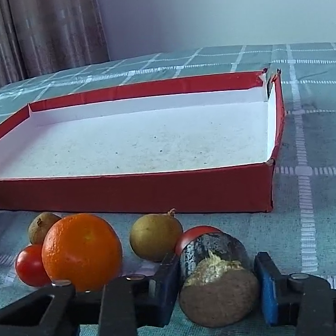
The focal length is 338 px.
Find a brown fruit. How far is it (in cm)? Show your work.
Pixel: (155, 244)
Opposite edges: (143, 259), (164, 213)
Size in pixels = sqrt((164 - 143)^2 + (259 - 213)^2) = 51 px
Actual size: about 2.8 cm
Distance = focal length * actual size / size in pixels = 338 * 2.8 / 51 = 18.6 cm
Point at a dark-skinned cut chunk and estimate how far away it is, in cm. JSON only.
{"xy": [218, 298], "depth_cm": 11.4}
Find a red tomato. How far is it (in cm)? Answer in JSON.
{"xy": [30, 266], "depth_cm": 16.8}
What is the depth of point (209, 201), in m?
0.209
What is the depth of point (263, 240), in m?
0.190
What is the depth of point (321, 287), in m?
0.088
